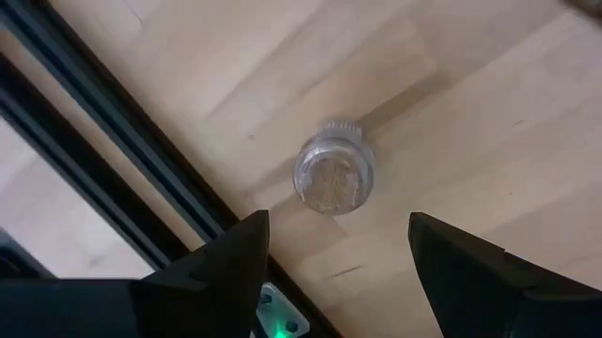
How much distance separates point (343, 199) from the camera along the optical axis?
14.2 cm

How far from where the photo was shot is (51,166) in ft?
0.721

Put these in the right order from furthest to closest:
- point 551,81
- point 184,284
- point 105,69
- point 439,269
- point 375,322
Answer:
1. point 375,322
2. point 105,69
3. point 551,81
4. point 439,269
5. point 184,284

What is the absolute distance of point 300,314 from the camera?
0.726 ft

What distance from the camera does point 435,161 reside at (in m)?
0.188

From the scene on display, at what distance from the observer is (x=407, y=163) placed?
192 millimetres

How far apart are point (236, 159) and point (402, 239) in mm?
128

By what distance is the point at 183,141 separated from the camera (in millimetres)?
212

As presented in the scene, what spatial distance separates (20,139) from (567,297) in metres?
0.324

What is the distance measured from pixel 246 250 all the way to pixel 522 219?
0.191 metres

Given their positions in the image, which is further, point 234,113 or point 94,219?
point 94,219

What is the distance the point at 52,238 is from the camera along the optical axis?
0.870 ft

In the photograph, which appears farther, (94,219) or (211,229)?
(94,219)

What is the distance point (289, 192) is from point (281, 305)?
3.24 inches

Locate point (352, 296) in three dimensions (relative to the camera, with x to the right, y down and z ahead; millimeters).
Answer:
(37, 96, 235)

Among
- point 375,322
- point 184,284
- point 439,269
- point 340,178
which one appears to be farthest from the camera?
point 375,322

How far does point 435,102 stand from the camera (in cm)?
17.6

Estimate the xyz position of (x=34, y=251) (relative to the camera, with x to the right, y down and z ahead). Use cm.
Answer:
(-24.7, 7.3, 27.6)

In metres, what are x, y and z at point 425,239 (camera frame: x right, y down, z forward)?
(0.037, 0.020, 0.091)

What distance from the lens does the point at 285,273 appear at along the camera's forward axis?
236 millimetres

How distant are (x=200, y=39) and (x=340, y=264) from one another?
18.0cm

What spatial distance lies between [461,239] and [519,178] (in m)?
0.137

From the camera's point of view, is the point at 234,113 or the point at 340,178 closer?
the point at 340,178
